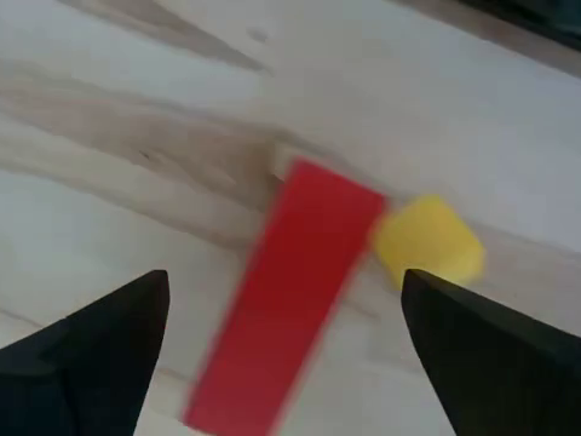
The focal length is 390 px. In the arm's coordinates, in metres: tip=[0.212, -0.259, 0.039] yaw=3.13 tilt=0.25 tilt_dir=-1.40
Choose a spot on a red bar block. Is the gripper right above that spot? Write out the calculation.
Red bar block: at (282, 302)
Going straight down, the gripper lands at: (285, 282)
Error right in the picture ≈ -0.001 m
Error up in the picture ≈ -0.006 m
Picture right, in the arm's axes = (cos(yaw), sin(yaw)) = (cos(3.13), sin(3.13)) = (-1.000, 0.012)
Picture up, in the arm's axes = (-sin(yaw), cos(yaw)) = (-0.012, -1.000)
Move = error right * picture right + error up * picture up = -0.001 * (-1.000, 0.012) + (-0.006) * (-0.012, -1.000) = (0.001, 0.006) m
Goal = tip + move = (0.212, -0.259) + (0.001, 0.006) = (0.213, -0.253) m
Distance to move = sqrt(0.001^2 + 0.006^2) = 0.006 m
Lined up (within 0.02 m)? 0.006 < 0.02, so yes
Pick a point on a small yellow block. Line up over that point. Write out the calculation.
Small yellow block: at (427, 242)
Going straight down, the gripper lands at: (285, 282)
Error right in the picture ≈ 0.055 m
Error up in the picture ≈ 0.006 m
Picture right, in the arm's axes = (cos(yaw), sin(yaw)) = (cos(3.13), sin(3.13)) = (-1.000, 0.012)
Picture up, in the arm's axes = (-sin(yaw), cos(yaw)) = (-0.012, -1.000)
Move = error right * picture right + error up * picture up = 0.055 * (-1.000, 0.012) + 0.006 * (-0.012, -1.000) = (-0.055, -0.005) m
Goal = tip + move = (0.212, -0.259) + (-0.055, -0.005) = (0.157, -0.264) m
Distance to move = sqrt((-0.055)^2 + (-0.005)^2) = 0.055 m
Lined up to begin with (within 0.02 m)? 0.055 >= 0.02, so no
